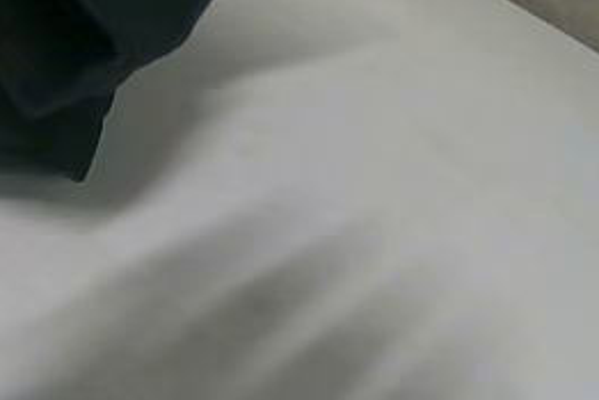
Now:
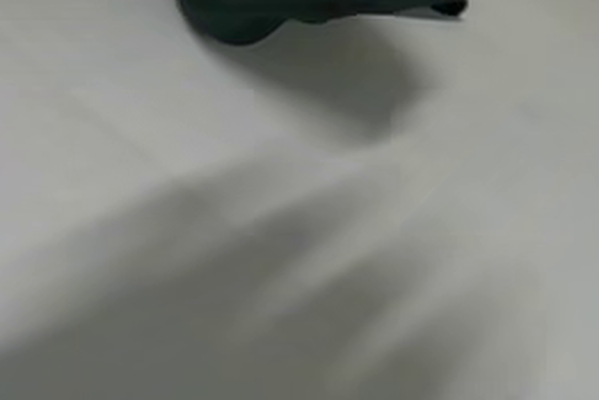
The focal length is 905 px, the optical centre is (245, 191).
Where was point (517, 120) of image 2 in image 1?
[428, 153]
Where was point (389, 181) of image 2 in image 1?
[293, 219]
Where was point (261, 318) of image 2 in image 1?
[155, 360]
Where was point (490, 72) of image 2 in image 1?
[406, 104]
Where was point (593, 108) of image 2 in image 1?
[508, 138]
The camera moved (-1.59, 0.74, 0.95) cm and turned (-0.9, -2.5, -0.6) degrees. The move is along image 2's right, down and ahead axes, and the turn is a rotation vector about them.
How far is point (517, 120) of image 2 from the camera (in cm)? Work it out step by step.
Same point in image 1: (428, 153)
Lens distortion: small
Without the rotation = (428, 153) rotated by (0.9, 2.5, 0.6) degrees = (470, 140)
Shift in x = 470 - 517 = -47 px
Pixels from centre = 470 - 245 = 225 px
Depth = (focal length × move right - pixels from centre × move ahead) / shift = (905 × (-1.59) - 225 × 0.95) / (-47) = (-1438.95 - 213.75) / (-47) = -1652.7 / (-47) = 35.2 cm
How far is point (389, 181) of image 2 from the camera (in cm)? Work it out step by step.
Same point in image 1: (293, 219)
Lens distortion: small
Without the rotation = (293, 219) rotated by (0.9, 2.5, 0.6) degrees = (332, 206)
Shift in x = 332 - 389 = -57 px
Pixels from centre = 332 - 245 = 87 px
Depth = (focal length × move right - pixels from centre × move ahead) / shift = (905 × (-1.59) - 87 × 0.95) / (-57) = (-1438.95 - 82.65) / (-57) = -1521.6 / (-57) = 26.7 cm
